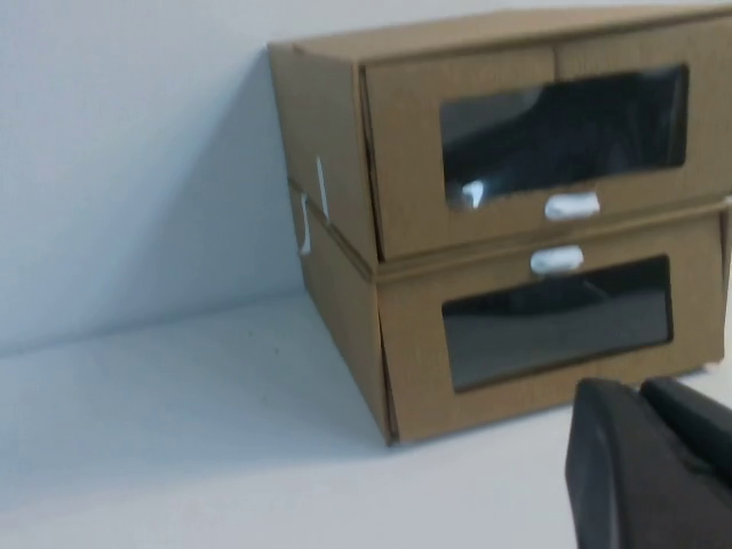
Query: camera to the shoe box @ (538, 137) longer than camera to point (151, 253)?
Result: No
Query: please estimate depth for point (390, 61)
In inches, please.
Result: Approximately 15.6 inches.
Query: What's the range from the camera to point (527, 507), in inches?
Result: Point (527, 507) sits about 16.6 inches away.
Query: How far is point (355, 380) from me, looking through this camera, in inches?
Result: Around 22.1 inches.
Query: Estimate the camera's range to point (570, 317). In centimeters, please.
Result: Point (570, 317) sits about 48.3 centimeters away.
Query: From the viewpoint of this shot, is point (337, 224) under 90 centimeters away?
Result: Yes
